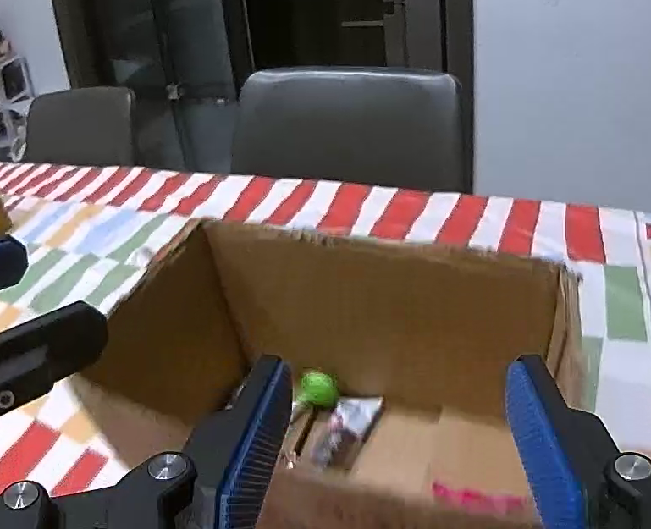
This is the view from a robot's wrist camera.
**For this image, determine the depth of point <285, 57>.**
3482 millimetres

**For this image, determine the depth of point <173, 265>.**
316 millimetres

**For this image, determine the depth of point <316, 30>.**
3342 millimetres

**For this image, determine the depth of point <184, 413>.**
338 millimetres

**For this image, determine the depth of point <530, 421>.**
100 millimetres

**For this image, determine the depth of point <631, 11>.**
975 millimetres

